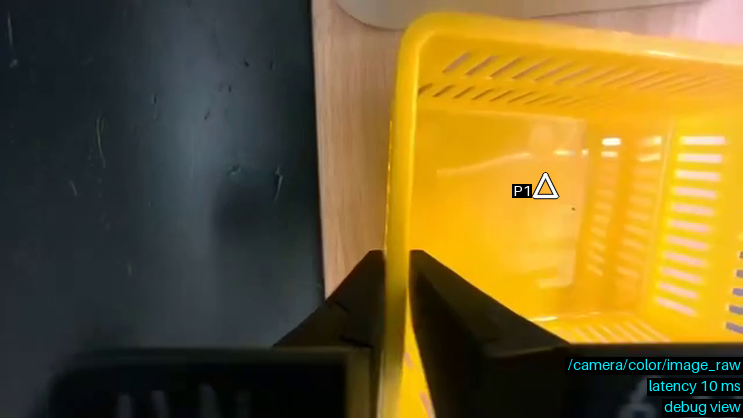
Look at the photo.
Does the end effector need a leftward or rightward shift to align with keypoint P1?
Right
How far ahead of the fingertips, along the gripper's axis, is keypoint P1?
9.6 centimetres
